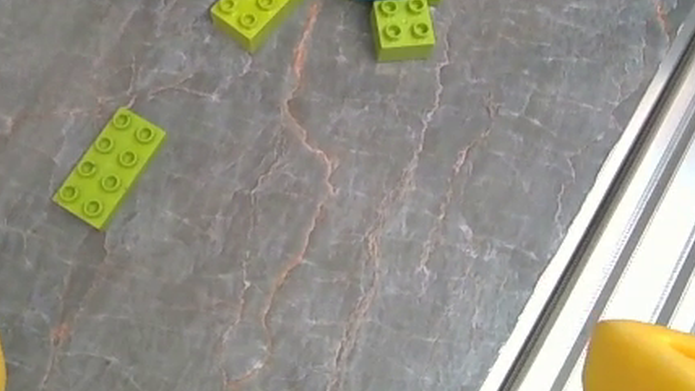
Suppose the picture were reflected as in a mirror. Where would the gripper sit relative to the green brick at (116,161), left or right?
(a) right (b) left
b
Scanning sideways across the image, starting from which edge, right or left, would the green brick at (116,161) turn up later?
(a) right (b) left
a
